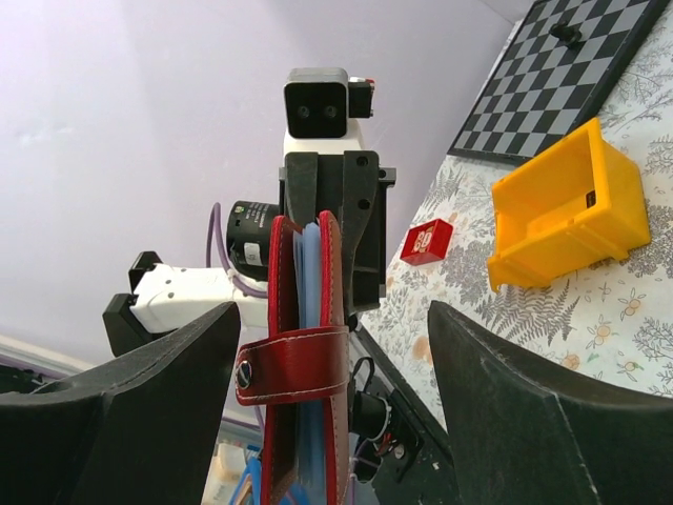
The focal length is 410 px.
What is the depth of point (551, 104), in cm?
58.1
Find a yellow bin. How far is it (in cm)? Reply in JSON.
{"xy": [599, 220], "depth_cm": 36.3}
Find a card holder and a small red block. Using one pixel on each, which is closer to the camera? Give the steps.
Card holder: pixel (296, 367), depth ≈ 12.9 cm
Small red block: pixel (426, 244), depth ≈ 72.3 cm
Compare the depths: 12.9 < 72.3
Answer: card holder
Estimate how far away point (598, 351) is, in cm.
38.4
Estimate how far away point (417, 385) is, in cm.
61.3
